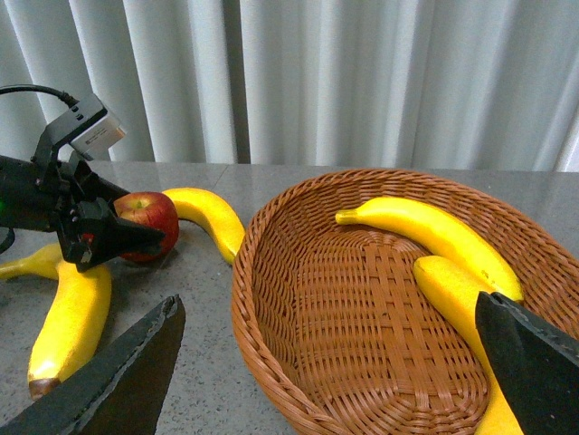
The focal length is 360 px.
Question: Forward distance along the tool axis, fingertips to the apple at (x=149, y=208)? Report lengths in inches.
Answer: About 9.5 in

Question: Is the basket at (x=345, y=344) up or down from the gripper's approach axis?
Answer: Down

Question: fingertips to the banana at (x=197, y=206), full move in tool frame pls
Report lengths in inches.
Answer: 4.6 in to the left, 5.0 in down, 11.8 in forward

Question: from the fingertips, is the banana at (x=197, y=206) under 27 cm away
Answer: No

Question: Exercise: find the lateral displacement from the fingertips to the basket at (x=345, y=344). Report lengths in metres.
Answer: 0.034 m to the right

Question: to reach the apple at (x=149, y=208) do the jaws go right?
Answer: No

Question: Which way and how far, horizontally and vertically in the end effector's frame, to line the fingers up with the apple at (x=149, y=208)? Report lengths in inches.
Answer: 5.8 in to the left, 3.9 in down

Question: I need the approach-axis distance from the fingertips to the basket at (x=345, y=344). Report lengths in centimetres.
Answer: About 11.5 cm

